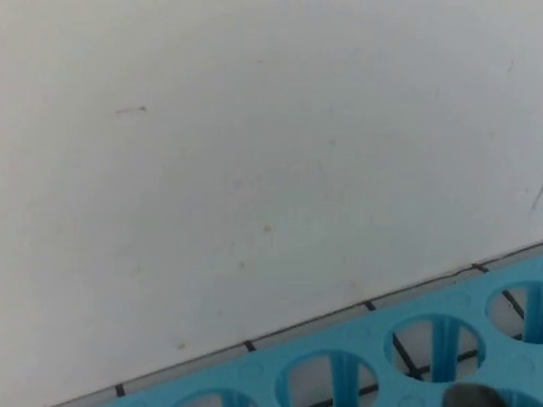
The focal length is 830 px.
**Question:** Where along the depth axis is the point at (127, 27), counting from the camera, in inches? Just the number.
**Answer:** 10.0

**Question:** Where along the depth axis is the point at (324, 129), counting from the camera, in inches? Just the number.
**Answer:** 11.7

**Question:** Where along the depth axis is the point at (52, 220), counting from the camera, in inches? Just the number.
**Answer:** 11.1

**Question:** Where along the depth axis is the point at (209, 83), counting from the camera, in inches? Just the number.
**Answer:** 10.7

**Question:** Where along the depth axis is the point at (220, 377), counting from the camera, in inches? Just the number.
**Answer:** 9.0

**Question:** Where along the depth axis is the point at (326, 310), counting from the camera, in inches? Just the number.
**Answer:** 13.3

